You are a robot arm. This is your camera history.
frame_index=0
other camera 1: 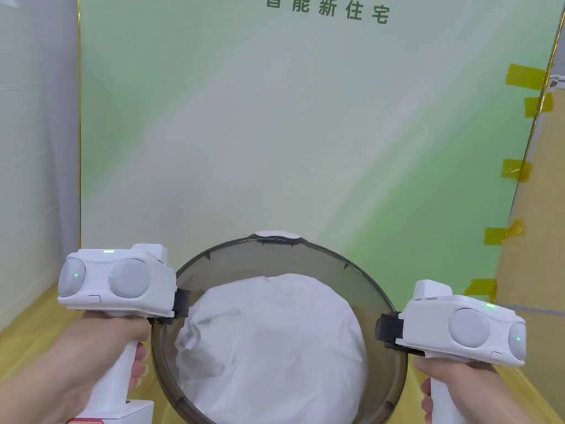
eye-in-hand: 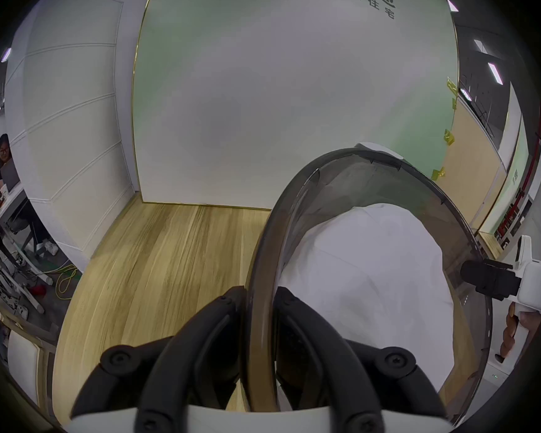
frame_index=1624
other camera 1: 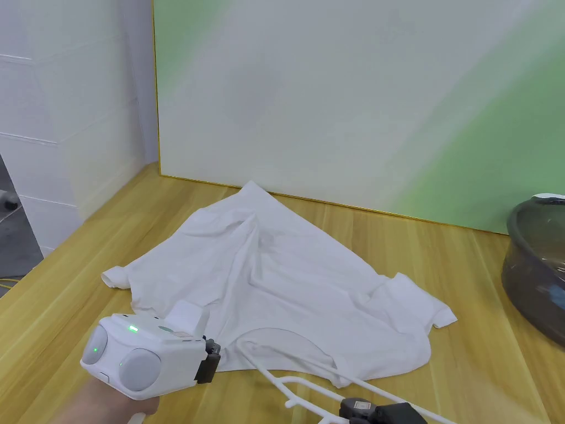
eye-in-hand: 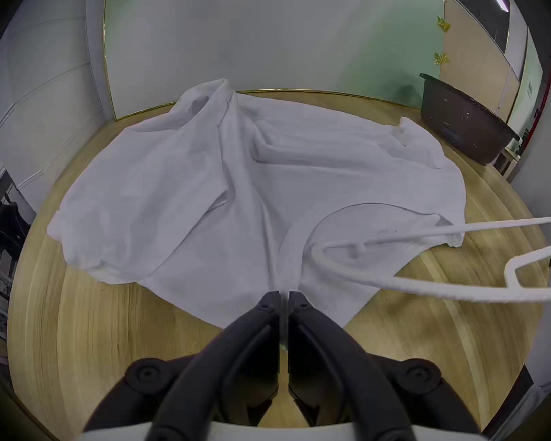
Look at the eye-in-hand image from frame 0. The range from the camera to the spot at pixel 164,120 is 36 cm.
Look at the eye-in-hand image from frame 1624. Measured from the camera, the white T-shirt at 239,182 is 18 cm away.
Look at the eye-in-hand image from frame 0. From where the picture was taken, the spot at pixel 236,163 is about 46 cm away.
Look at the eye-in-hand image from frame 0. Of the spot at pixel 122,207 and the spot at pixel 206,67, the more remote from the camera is the spot at pixel 122,207.
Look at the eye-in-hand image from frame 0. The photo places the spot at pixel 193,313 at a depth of 28 cm.
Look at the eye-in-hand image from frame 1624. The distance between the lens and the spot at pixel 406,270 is 16 cm.
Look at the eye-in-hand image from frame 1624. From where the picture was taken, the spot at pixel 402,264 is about 16 cm away.
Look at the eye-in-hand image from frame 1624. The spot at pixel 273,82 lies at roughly 42 cm from the camera.
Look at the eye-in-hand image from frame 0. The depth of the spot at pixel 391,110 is 40 cm.
